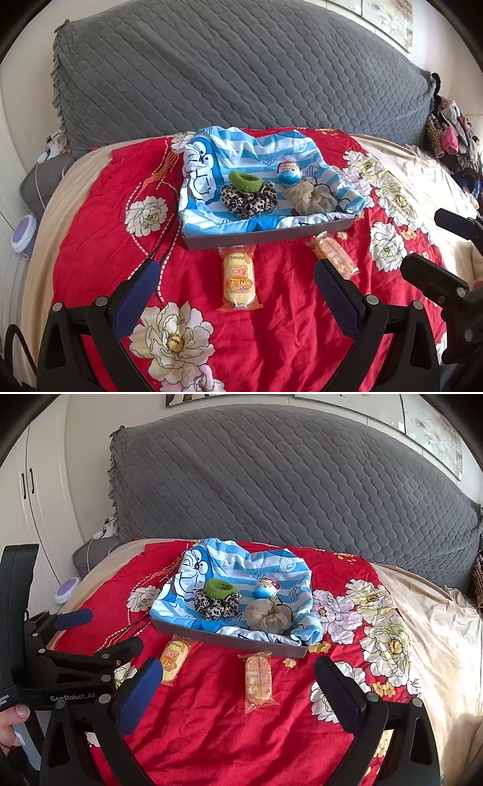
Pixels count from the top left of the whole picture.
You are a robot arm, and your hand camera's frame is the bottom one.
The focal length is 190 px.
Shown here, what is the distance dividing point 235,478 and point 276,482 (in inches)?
5.65

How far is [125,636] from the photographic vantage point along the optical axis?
334 mm

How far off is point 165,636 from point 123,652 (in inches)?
9.02

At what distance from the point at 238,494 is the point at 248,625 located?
49.4cm

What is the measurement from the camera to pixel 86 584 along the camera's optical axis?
1.548ft

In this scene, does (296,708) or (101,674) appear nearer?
(101,674)

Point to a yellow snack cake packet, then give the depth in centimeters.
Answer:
(174,658), 28.8 centimeters

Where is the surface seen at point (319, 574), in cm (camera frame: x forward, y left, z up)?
(45.9, -20.9, 8.1)

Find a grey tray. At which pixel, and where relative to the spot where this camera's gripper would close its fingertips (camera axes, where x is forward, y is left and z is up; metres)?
(230, 638), offset (0.174, 0.018, -0.019)

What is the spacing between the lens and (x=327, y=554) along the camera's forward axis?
52.9cm

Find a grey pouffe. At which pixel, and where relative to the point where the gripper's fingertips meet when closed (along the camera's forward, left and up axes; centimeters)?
(93, 554), offset (62.4, 80.2, 31.4)

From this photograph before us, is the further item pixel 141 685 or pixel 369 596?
pixel 369 596

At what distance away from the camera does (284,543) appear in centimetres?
64.4

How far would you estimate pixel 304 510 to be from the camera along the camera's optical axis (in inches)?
22.16

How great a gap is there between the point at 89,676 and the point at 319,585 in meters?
0.47

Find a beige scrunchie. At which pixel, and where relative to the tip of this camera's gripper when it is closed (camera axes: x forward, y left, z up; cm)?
(267, 618), offset (18.3, -4.5, 1.3)

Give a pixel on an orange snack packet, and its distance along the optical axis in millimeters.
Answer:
(258, 677), 253 millimeters

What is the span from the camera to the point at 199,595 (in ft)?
1.24

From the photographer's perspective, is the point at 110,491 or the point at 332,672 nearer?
the point at 332,672

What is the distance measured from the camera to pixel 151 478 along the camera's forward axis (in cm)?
55.8

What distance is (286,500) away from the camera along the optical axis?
0.56m

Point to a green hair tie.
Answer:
[220, 587]

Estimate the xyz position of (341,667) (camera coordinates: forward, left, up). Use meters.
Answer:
(0.262, -0.169, -0.104)
